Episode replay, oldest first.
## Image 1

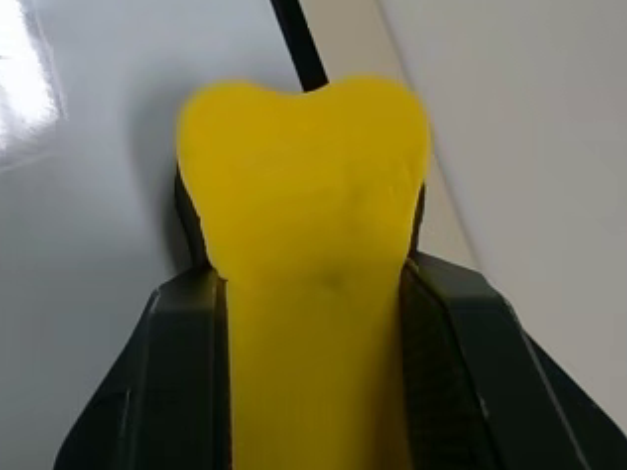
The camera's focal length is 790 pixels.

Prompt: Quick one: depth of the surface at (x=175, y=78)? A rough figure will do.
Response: 4 inches

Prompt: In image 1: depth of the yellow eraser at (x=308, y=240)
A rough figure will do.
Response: 4 inches

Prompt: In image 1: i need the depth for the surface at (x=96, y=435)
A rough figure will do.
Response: 3 inches

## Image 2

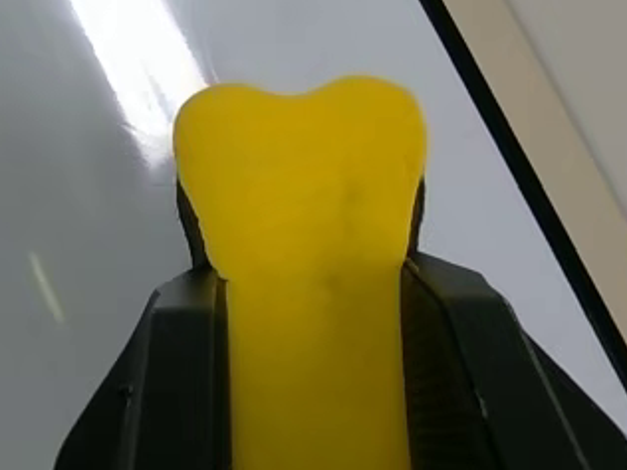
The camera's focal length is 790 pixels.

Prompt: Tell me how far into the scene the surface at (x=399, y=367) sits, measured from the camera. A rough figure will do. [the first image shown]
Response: 4 inches

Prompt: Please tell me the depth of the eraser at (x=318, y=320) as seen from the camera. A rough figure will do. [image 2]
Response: 4 inches

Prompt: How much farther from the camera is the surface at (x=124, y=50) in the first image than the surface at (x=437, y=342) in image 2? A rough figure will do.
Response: 1 inch

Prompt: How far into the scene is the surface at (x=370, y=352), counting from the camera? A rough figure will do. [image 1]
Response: 4 inches

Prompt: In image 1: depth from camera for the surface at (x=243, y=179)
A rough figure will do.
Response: 4 inches

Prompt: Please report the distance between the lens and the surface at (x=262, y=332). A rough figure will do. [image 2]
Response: 4 inches

